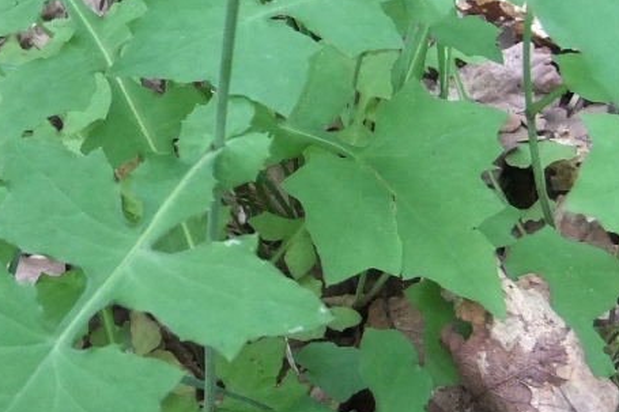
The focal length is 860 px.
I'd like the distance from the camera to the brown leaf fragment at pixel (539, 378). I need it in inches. 10.5 in
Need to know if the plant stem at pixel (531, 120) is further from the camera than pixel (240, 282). Yes
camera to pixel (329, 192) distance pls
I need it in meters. 0.269 m
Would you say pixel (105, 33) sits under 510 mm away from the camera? Yes
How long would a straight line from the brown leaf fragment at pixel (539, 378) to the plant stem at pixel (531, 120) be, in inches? 3.7 in
